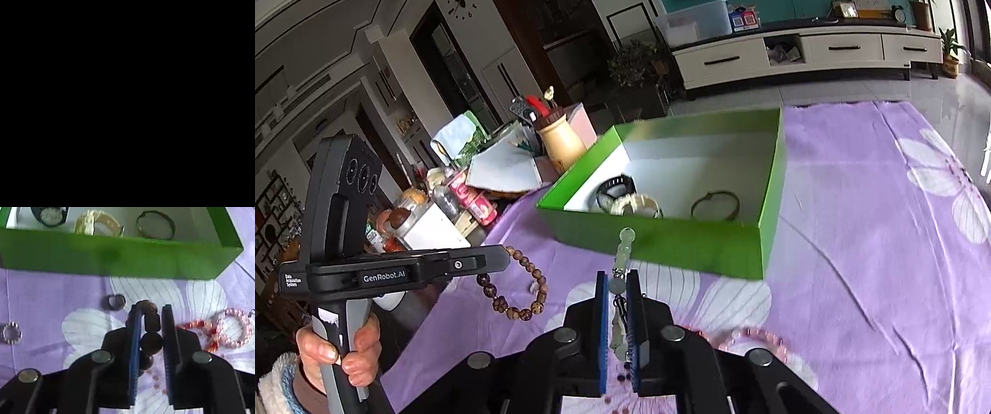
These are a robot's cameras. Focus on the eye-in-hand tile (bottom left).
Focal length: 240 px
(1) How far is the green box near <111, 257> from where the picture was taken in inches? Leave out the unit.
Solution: 9.5
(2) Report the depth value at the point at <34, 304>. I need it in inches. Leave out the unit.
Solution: 9.6
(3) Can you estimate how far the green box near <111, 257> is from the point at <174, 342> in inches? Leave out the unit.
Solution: 6.6
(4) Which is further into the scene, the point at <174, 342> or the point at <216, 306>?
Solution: point at <216, 306>
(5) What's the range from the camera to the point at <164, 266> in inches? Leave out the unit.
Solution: 10.6
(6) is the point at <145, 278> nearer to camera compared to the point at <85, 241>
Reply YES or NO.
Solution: NO
